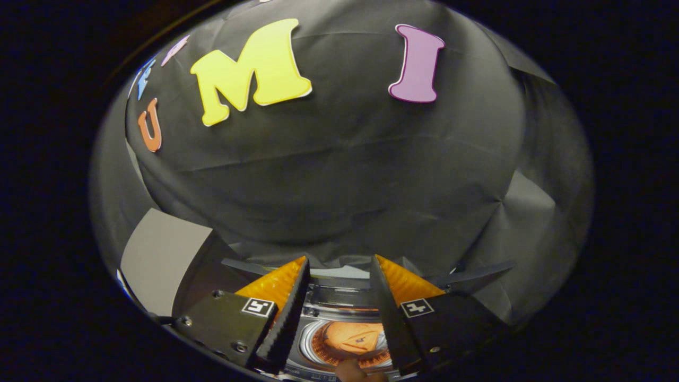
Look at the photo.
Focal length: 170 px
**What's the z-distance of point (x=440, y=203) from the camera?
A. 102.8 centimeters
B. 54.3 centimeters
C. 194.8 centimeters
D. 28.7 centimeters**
B

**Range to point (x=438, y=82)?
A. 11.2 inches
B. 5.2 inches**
A

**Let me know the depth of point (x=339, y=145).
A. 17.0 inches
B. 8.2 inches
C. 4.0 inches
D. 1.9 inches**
A

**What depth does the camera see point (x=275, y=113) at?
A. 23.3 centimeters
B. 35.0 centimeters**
B

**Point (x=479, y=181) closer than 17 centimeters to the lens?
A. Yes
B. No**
B

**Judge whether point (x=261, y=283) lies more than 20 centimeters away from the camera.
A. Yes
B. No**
B

